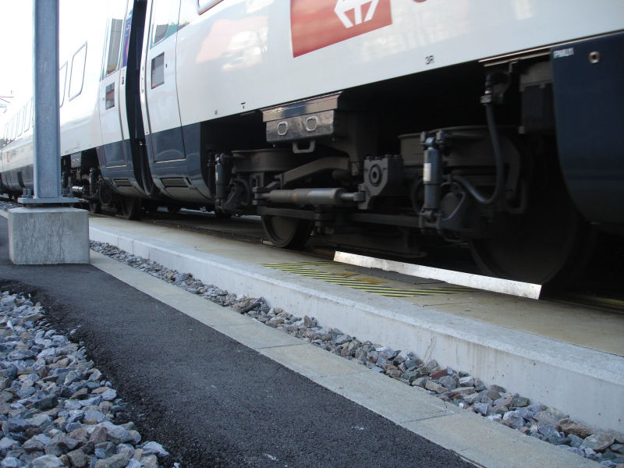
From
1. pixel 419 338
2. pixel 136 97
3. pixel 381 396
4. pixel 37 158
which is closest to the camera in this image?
pixel 381 396

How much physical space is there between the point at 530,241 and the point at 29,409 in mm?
3470

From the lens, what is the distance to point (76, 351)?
3.34m

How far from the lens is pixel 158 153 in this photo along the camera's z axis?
27.5ft

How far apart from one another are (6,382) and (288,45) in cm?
355

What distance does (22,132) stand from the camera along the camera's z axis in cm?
2145

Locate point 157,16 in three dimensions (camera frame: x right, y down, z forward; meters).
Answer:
(-2.06, -2.91, 8.05)

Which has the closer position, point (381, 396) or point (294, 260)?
point (381, 396)

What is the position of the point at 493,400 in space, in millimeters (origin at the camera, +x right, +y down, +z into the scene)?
(806, 740, 2668)

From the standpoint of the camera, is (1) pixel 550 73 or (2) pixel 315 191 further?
(2) pixel 315 191

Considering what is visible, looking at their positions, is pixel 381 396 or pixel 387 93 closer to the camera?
pixel 381 396

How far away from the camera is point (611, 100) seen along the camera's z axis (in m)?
2.92

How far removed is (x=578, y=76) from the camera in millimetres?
3010

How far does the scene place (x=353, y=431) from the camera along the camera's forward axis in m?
2.26

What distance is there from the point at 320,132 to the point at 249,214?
2568 millimetres

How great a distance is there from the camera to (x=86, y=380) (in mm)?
2898

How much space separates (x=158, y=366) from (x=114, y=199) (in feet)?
35.8

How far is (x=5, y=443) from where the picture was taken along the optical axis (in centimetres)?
215

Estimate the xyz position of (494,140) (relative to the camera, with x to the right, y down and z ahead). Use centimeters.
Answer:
(111, -57, 363)

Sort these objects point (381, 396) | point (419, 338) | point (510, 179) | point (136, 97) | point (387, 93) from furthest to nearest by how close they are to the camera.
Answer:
point (136, 97)
point (387, 93)
point (510, 179)
point (419, 338)
point (381, 396)

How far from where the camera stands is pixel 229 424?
2.29 m

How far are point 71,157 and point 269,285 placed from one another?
10.7 meters

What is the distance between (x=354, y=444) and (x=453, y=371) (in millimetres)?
971
